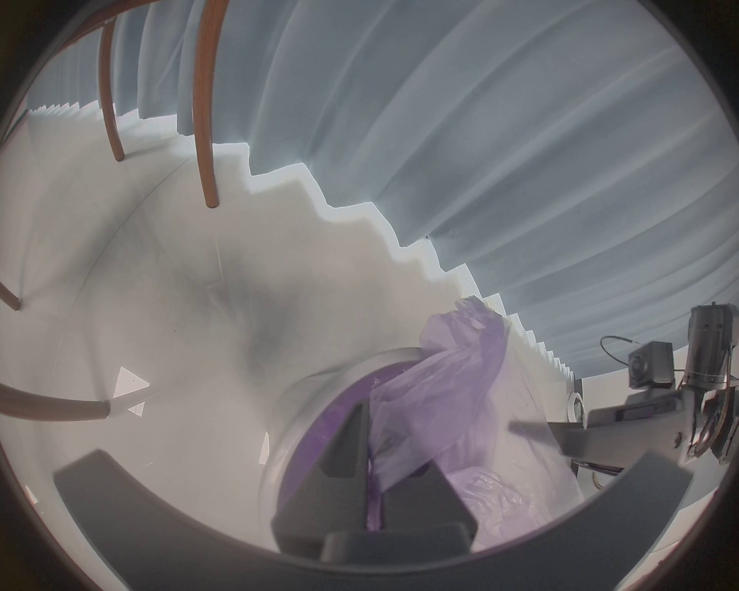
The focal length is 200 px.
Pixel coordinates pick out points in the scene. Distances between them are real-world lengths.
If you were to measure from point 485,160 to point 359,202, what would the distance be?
30.3 centimetres

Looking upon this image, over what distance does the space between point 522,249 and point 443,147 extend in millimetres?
355

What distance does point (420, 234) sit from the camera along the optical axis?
0.467 m

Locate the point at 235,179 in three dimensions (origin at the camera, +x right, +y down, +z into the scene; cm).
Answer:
(-30.0, -26.3, 35.6)

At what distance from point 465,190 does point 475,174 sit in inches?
1.42

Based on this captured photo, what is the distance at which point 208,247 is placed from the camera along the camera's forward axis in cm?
29.4

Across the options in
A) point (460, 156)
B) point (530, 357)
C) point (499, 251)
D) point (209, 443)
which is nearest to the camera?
point (209, 443)

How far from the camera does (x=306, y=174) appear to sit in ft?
1.486

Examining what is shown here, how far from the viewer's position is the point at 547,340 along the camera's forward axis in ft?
2.529

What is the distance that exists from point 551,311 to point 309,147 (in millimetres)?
986

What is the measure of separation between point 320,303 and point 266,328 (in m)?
0.109

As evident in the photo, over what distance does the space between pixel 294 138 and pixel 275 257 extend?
264 millimetres

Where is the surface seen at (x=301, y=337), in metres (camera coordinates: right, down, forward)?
(-0.120, 0.072, 0.336)

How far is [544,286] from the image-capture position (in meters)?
0.545

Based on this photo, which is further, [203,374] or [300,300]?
[300,300]

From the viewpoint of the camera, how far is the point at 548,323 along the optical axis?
0.676 meters

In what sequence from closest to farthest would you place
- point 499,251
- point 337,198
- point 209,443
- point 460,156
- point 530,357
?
1. point 209,443
2. point 460,156
3. point 337,198
4. point 499,251
5. point 530,357

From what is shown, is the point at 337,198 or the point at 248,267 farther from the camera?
the point at 337,198

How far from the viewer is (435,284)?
1.820 feet

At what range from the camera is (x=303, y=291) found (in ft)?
1.191

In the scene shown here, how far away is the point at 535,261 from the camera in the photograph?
17.84 inches

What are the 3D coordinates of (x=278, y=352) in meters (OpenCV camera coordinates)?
(-0.152, 0.093, 0.308)

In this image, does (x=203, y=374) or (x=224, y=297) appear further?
(x=224, y=297)
